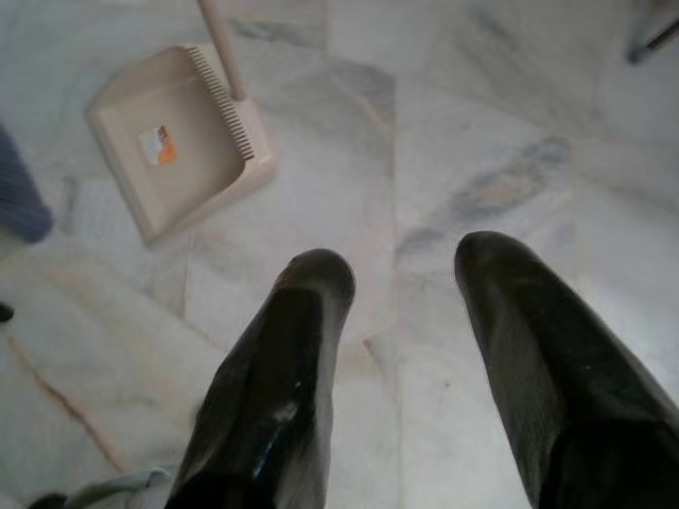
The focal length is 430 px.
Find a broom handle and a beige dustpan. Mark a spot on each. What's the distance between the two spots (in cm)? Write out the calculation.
Broom handle: at (229, 63), depth ≈ 53.3 cm
Beige dustpan: at (175, 121), depth ≈ 70.0 cm
Difference across the image ≈ 13.5 cm
Depth difference = 70.0 - 53.3 = 16.7 cm
Total distance = sqrt(difference across the image^2 + depth difference^2) = sqrt(13.5^2 + 16.7^2) = 21.5 cm
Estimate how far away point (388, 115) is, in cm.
77.1
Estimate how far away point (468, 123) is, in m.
0.792
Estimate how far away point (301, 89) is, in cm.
75.6
